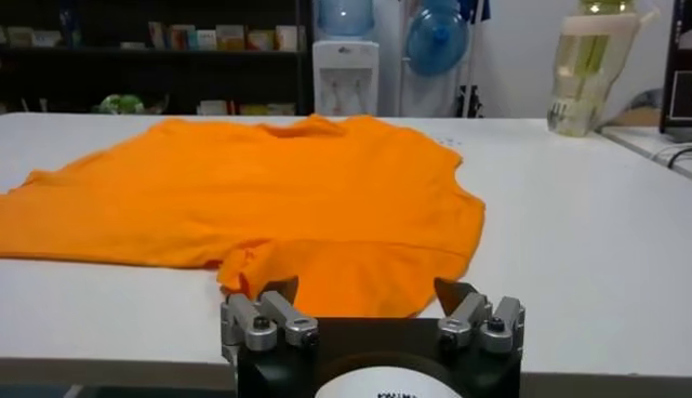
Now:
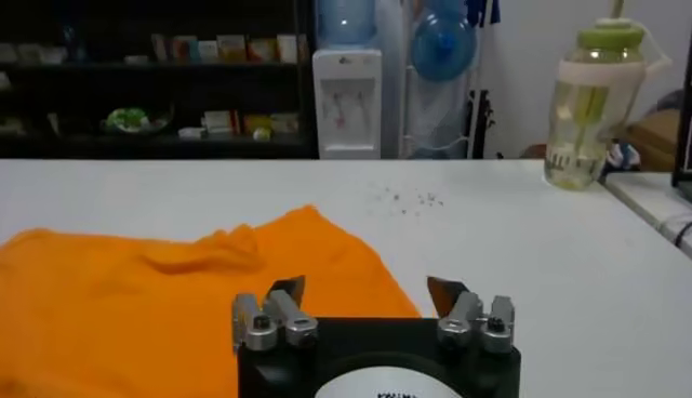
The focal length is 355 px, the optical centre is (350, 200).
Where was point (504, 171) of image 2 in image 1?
[508, 126]
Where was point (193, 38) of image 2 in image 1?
[191, 27]
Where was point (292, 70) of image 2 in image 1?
[291, 60]
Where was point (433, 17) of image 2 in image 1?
[427, 12]
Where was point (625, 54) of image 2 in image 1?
[623, 7]
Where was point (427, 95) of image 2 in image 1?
[420, 90]
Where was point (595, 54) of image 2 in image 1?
[595, 8]
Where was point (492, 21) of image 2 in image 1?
[483, 18]
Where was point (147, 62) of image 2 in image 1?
[144, 48]
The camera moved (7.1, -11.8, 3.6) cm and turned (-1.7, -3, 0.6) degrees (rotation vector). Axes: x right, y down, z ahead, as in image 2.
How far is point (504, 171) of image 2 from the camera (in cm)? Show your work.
In image 1: (508, 126)
Lens distortion: small
Without the rotation = (508, 126) rotated by (1.7, 3, -0.6) degrees = (531, 111)
Parallax in y = 111 - 171 = -60 px
Pixels from centre = 111 - 200 = -89 px
Depth = (focal length · move down - pixels from centre · move ahead) / parallax = (355 · (-11.8) - (-89) · 3.6) / (-60) = (-4189 - (-320.4)) / (-60) = -3868.6 / (-60) = 64.5 cm
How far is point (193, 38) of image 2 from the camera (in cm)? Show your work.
In image 1: (191, 27)
Lens distortion: small
Without the rotation = (191, 27) rotated by (1.7, 3, -0.6) degrees = (209, 19)
Parallax in y = 19 - 38 = -19 px
Pixels from centre = 19 - 200 = -181 px
Depth = (focal length · move down - pixels from centre · move ahead) / parallax = (355 · (-11.8) - (-181) · 3.6) / (-19) = (-4189 - (-651.6)) / (-19) = -3537.4 / (-19) = 186.2 cm
